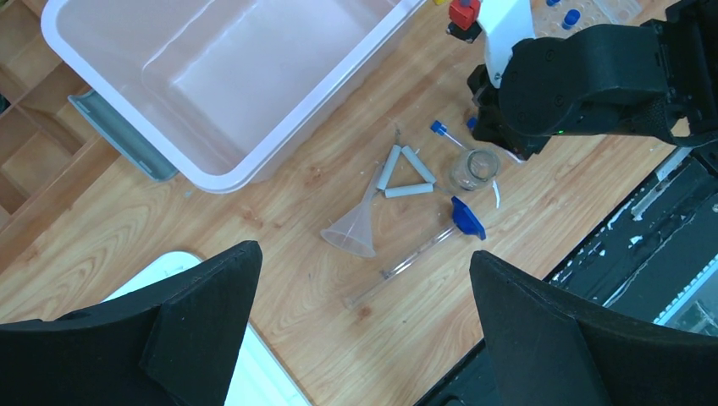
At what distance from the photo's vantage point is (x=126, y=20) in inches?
13.35

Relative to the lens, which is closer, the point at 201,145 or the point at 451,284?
the point at 201,145

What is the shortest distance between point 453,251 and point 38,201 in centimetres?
45.1

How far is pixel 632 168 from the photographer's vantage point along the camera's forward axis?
0.44m

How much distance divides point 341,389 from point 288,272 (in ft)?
0.48

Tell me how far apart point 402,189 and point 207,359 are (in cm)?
33.7

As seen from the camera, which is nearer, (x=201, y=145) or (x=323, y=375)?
(x=201, y=145)

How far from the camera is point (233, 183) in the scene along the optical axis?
28.1 centimetres

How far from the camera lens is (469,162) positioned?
35.9 centimetres

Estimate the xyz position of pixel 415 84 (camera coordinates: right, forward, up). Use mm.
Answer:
(60, 441, 148)

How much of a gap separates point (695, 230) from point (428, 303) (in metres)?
0.33

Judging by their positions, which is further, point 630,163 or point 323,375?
point 630,163

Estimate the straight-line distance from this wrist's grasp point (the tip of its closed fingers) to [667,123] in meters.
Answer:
0.20

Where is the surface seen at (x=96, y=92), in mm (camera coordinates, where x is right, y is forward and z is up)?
(-224, 301, 95)

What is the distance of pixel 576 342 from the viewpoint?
73 millimetres

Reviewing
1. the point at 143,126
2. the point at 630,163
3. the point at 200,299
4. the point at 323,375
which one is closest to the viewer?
the point at 200,299

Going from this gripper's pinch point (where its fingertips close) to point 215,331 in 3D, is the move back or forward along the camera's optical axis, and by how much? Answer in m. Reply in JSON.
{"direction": "back", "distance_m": 0.043}

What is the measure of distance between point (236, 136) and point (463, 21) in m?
0.28

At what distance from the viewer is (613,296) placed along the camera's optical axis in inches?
16.77

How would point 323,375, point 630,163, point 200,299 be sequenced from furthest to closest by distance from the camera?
point 630,163, point 323,375, point 200,299

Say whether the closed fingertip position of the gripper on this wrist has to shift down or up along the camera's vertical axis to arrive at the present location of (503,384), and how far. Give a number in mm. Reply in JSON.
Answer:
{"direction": "down", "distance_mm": 36}

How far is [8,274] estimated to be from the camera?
411mm

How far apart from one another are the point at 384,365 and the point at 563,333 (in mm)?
373

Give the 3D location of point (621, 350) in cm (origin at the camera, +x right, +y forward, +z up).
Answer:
(4.3, 6.0, -2.4)

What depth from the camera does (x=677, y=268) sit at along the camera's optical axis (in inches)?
16.90

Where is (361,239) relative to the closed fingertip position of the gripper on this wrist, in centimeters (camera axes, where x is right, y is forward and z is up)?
(-0.3, 23.3, -1.6)

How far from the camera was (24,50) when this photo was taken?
1.394ft
